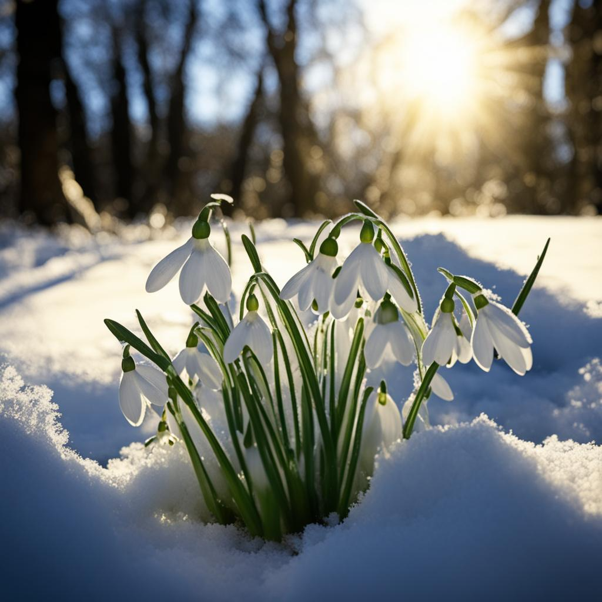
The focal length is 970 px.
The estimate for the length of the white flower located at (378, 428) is 2.7 cm.
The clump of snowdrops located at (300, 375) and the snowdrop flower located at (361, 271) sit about 6.5 cm from each other.
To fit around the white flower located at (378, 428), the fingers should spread 1.3 cm.
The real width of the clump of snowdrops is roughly 13.2 cm.
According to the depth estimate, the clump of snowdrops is 32.3 cm from the camera.
